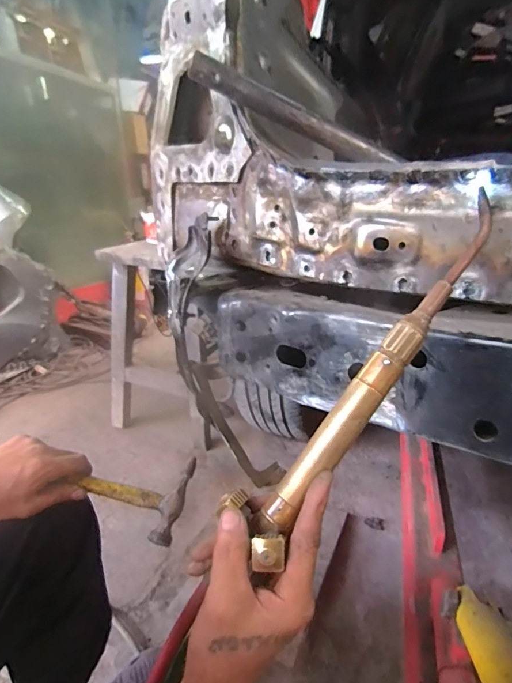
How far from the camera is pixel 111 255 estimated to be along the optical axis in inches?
44.13

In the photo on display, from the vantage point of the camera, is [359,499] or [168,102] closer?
[168,102]

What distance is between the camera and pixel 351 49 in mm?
1266

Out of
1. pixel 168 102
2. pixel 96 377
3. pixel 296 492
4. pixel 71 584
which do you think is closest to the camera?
pixel 296 492

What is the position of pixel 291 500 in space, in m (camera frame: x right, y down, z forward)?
(0.026, 0.116, 0.280)

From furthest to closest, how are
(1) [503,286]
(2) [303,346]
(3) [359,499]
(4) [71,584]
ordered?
1. (3) [359,499]
2. (4) [71,584]
3. (2) [303,346]
4. (1) [503,286]

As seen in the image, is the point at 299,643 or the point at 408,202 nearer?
the point at 408,202

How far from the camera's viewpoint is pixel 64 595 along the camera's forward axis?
1.569ft

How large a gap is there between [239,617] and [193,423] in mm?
1090

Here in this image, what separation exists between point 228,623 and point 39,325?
5.709 ft

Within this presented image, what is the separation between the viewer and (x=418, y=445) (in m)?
1.002

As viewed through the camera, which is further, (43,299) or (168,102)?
(43,299)

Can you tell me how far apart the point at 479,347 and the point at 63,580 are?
52.3cm

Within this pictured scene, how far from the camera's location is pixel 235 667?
0.764ft

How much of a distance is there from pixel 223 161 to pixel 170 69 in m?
0.250

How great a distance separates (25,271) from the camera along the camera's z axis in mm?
1730

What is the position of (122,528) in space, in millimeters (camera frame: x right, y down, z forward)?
(-337, 484, 1014)

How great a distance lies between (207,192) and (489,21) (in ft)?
5.187

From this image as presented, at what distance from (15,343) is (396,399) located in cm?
164.2

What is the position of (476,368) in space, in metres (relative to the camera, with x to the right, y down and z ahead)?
(0.190, 0.024, 0.329)

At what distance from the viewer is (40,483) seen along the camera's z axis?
0.460 m

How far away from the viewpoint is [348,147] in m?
0.471

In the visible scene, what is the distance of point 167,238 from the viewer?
661 millimetres
